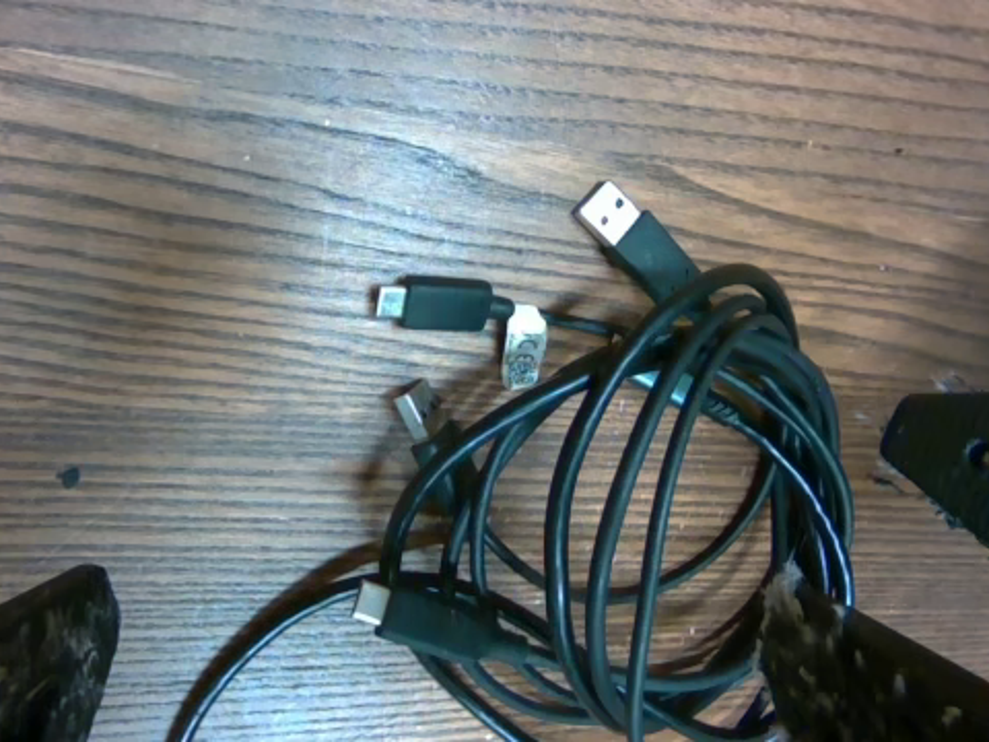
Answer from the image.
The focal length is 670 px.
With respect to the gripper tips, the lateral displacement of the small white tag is 0.02 meters right.
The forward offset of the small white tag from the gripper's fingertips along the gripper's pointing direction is 0.08 meters.
